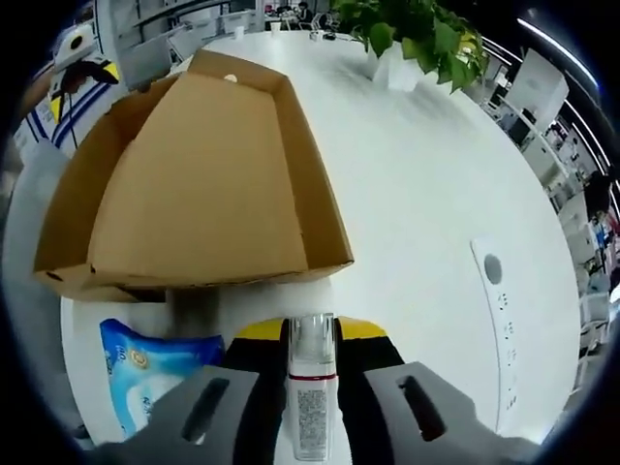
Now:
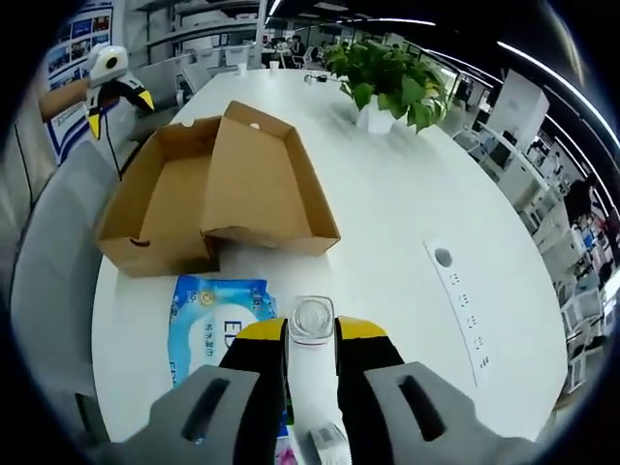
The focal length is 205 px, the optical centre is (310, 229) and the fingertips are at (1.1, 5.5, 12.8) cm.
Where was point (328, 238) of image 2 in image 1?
[334, 266]
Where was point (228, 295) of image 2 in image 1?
[162, 360]
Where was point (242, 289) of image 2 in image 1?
[181, 352]
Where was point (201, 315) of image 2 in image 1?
[136, 381]
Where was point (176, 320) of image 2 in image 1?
[113, 379]
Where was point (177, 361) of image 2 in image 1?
[126, 427]
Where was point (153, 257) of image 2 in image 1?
[72, 289]
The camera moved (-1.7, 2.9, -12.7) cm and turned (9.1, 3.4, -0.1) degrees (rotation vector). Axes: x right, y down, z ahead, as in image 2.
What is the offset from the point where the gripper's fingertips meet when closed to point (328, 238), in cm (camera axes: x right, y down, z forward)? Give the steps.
Match in image 1: (334, 266)
Lens distortion: small
Without the rotation = (334, 266) rotated by (-9.1, -3.4, 0.1) degrees = (322, 301)
Shift in y = 301 - 238 = 63 px
Pixels from centre = 301 - 229 = 72 px
Depth = (focal length * move down - pixels from centre * move ahead) / shift = (205 * 2.9 - 72 * (-12.7)) / 63 = (594.5 - (-914.4)) / 63 = 1508.9 / 63 = 24.0 cm
Right of the camera = (x - centre x) * depth / focal length = (328 - 310) * 24.0 / 205 = 2.1 cm
Down from the camera = (y - centre y) * depth / focal length = (238 - 229) * 24.0 / 205 = 1.1 cm
From the fingertips = (right, down, depth) - fingertips = (2.1, 1.1, 24.0) - (1.1, 5.5, 12.8) = (1.0, -4.4, 11.2) cm
Would the fingertips close on that exact spot? no
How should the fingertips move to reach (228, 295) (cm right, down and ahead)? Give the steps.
Match in image 1: (162, 360)
Lens distortion: too large to triangulate
Estimated depth ≈ 19.1 cm
Right of the camera ≈ -8.5 cm
Down from the camera ≈ 6.9 cm
From the fingertips = (right, down, depth) - fingertips = (-8.5, 6.9, 19.1) - (1.1, 5.5, 12.8) = (-9.6, 1.4, 6.3) cm
Would the fingertips close on that exact spot? no
